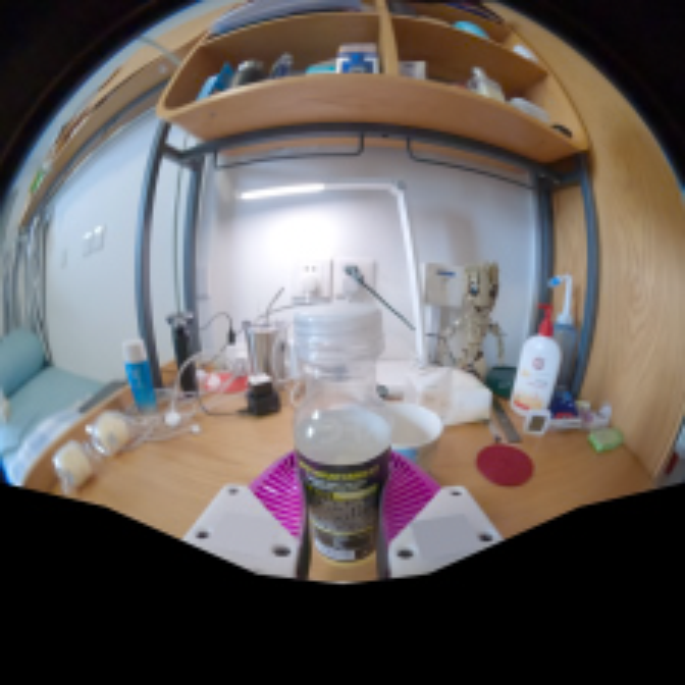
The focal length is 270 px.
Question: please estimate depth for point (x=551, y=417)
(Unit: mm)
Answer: 339

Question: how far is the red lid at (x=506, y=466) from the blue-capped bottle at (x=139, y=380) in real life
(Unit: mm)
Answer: 559

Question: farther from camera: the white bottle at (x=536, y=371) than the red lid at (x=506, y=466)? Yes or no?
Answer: Yes

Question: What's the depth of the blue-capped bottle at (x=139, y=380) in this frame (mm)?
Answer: 337

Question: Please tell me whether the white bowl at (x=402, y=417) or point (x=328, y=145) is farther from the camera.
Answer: point (x=328, y=145)

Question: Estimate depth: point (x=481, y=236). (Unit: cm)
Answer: 52.7

